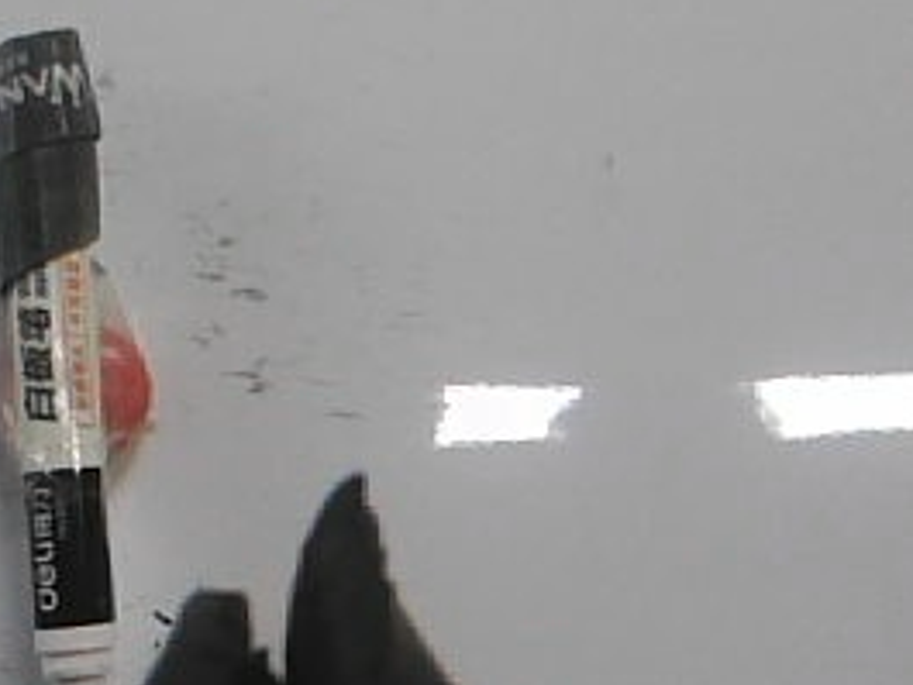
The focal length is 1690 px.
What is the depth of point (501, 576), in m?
0.326
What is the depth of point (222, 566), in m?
0.326
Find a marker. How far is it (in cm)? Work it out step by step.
Position in the image: (39, 91)
Endpoints: (13, 403), (102, 398)
Size in the image = √((102 - 13)² + (403 - 398)²) = 89 px
True size ≈ 1.6 cm
Distance from the camera = focal length · true size / size in the image = 1690 · 1.6 / 89 = 30.4 cm
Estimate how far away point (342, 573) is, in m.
0.111
